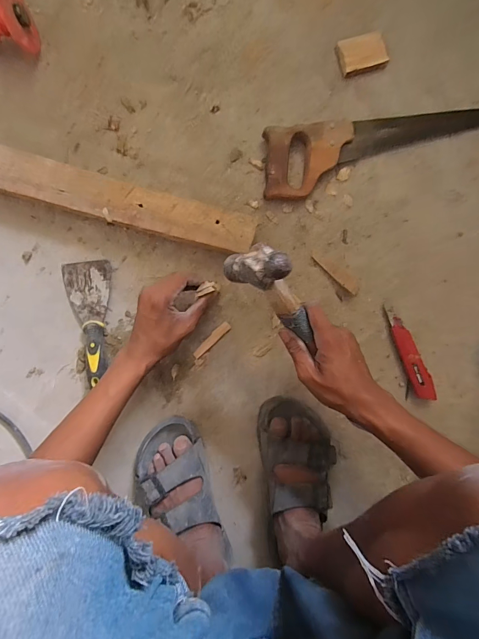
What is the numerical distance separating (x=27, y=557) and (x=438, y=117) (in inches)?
28.23

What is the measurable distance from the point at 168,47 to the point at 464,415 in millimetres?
755

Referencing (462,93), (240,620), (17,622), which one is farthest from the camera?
(462,93)

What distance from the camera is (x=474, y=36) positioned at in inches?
21.74

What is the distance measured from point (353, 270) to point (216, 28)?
431mm

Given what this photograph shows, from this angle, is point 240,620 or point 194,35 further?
point 194,35

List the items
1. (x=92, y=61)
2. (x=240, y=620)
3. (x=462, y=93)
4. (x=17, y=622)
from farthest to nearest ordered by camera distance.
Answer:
1. (x=462, y=93)
2. (x=92, y=61)
3. (x=240, y=620)
4. (x=17, y=622)

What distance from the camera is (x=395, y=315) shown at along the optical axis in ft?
1.77

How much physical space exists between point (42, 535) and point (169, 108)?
21.92 inches

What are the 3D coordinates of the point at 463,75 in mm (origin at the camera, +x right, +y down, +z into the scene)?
(370, -402, 542)

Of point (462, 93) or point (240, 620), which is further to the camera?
point (462, 93)

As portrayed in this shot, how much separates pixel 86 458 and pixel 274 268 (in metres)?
0.29

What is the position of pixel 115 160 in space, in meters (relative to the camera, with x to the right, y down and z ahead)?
(-0.189, -0.242, 0.501)

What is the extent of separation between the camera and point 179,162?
50.9 cm

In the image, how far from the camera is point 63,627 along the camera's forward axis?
4.58 inches

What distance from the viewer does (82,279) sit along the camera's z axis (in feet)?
1.64

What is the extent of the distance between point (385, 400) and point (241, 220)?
1.002ft

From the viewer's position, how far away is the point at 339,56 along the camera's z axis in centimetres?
51.7

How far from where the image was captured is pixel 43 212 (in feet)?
1.62

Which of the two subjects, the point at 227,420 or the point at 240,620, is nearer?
the point at 240,620

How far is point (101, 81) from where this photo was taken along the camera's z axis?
492 millimetres

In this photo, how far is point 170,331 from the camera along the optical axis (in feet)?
1.39

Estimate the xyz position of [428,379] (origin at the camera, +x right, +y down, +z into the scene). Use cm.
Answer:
(31.0, 9.9, 54.1)
